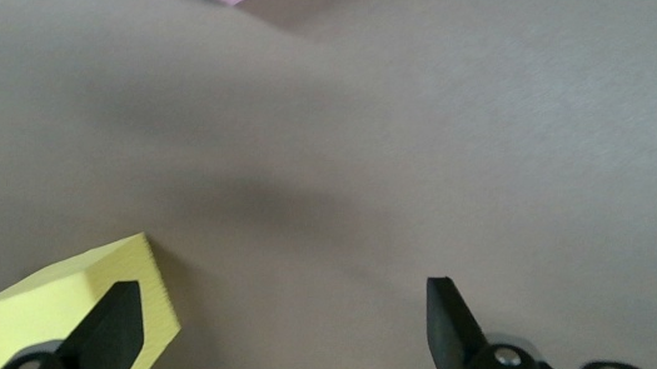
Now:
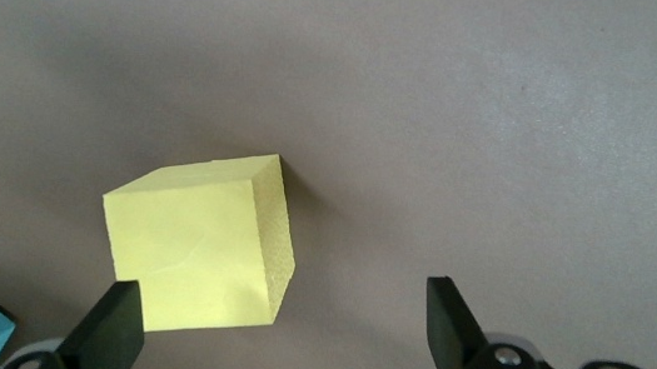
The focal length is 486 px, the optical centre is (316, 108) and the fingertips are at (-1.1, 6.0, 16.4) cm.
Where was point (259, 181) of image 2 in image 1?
[101, 268]
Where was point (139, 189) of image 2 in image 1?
out of view
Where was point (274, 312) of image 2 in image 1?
out of view
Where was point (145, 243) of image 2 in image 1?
[6, 347]
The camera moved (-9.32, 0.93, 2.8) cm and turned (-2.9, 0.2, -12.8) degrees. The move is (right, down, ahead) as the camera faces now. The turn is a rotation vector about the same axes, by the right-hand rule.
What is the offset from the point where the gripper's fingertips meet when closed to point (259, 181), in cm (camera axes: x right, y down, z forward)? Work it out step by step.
Match in image 1: (101, 268)
Lens distortion: small
Without the rotation = (101, 268) rotated by (2.9, -0.2, 12.8) degrees = (75, 191)
Disparity in x = 75 - 259 = -184 px
Pixels from centre = 75 - 316 = -241 px
Depth = (focal length * move right - pixels from centre * move ahead) / disparity = (486 * (-9.32) - (-241) * 2.8) / (-184) = (-4529.52 - (-674.8)) / (-184) = -3854.72 / (-184) = 20.9 cm
Right of the camera = (x - centre x) * depth / focal length = (259 - 316) * 20.9 / 486 = -2.5 cm
Down from the camera = (y - centre y) * depth / focal length = (181 - 108) * 20.9 / 486 = 3.1 cm
Offset = (right, down, depth) - fingertips = (-2.5, 3.1, 20.9) - (-1.1, 6.0, 16.4) = (-1.4, -2.9, 4.5) cm
Would closing now pinch that exact spot? no
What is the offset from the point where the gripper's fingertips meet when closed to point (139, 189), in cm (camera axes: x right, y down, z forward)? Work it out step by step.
Match in image 1: out of view, so can't triangulate
Depth by eye ≈ 20.4 cm
Right of the camera = (x - centre x) * depth / focal length = (139 - 316) * 20.4 / 486 = -7.4 cm
Down from the camera = (y - centre y) * depth / focal length = (189 - 108) * 20.4 / 486 = 3.4 cm
Offset = (right, down, depth) - fingertips = (-7.4, 3.4, 20.4) - (-1.1, 6.0, 16.4) = (-6.3, -2.6, 4.0) cm
Would closing now pinch that exact spot? no
